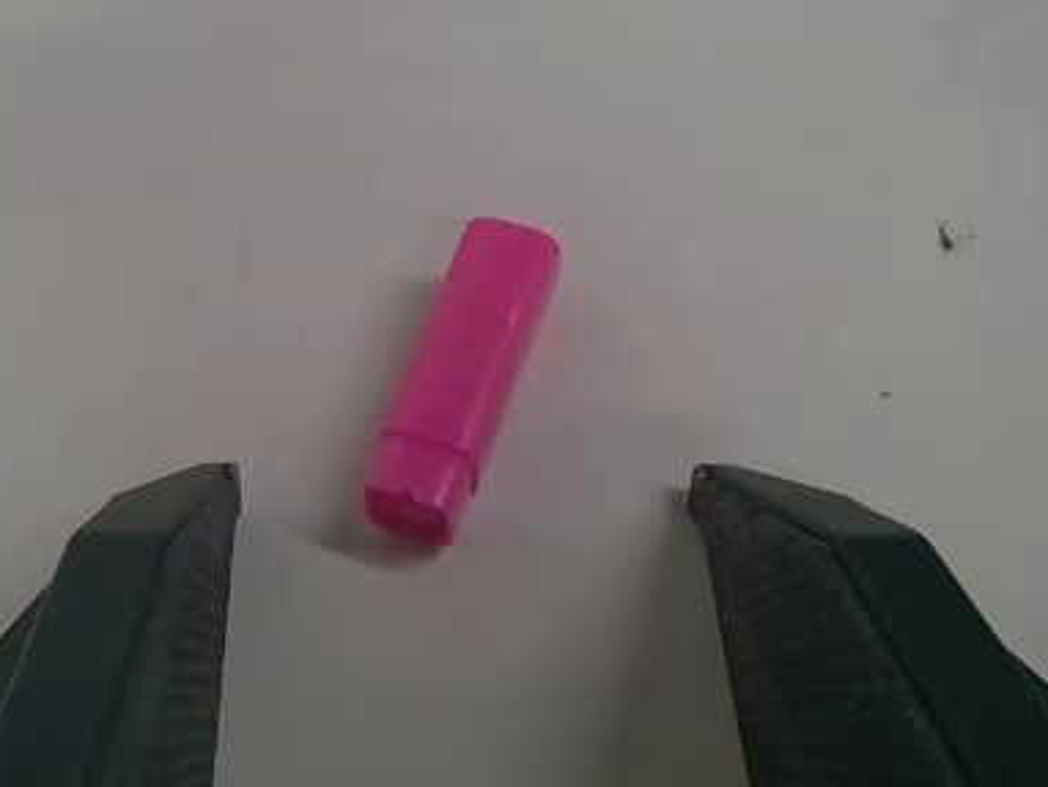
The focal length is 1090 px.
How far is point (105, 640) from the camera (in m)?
0.069
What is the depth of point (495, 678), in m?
0.094
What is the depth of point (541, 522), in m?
0.102
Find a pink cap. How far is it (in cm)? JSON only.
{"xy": [462, 374], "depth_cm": 9.8}
